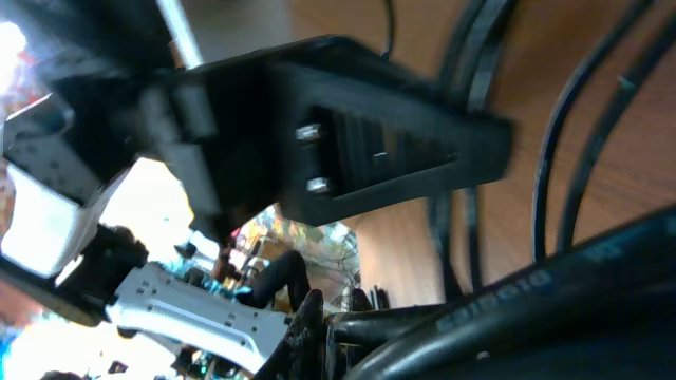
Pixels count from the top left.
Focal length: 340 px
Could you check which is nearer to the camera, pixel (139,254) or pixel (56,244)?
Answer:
Pixel (56,244)
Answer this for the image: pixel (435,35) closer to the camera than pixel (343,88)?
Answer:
No
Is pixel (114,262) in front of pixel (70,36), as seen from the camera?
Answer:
No
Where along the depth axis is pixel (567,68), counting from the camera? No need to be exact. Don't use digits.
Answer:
Fifty-one centimetres
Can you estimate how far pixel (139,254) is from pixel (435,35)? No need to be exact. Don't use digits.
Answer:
Seventy-five centimetres
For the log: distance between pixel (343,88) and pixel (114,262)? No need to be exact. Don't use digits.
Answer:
Thirty-nine centimetres
